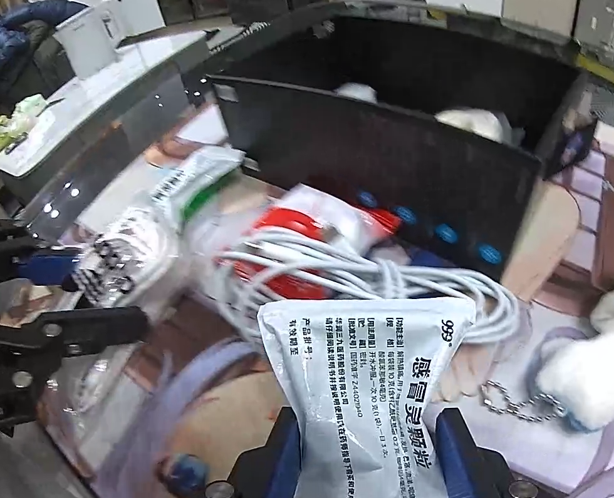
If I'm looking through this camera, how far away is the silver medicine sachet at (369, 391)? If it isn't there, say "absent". 10.4 centimetres
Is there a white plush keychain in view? Yes
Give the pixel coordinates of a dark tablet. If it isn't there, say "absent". absent
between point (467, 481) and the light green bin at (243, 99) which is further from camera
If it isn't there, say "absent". absent
